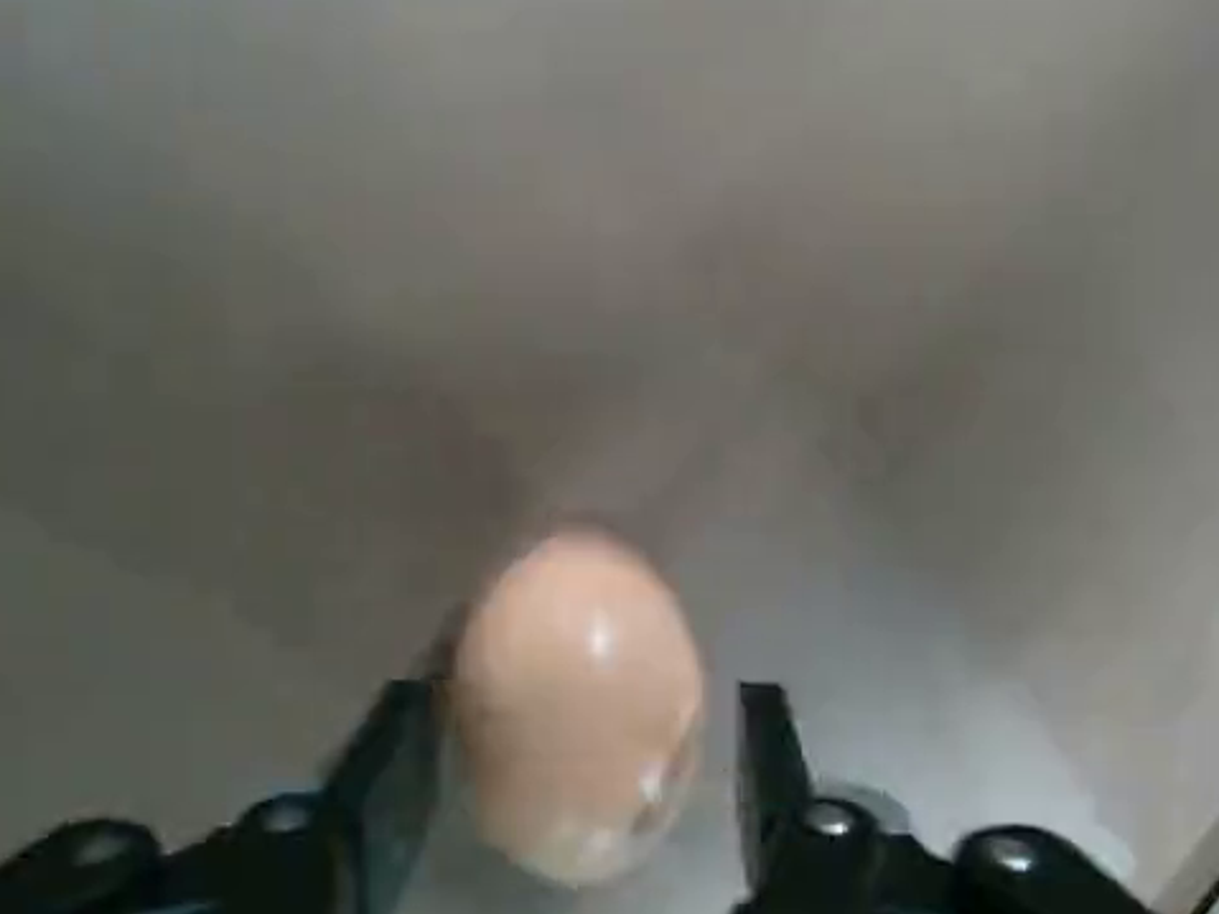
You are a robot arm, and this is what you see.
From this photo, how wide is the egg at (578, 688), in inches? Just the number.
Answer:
1.5
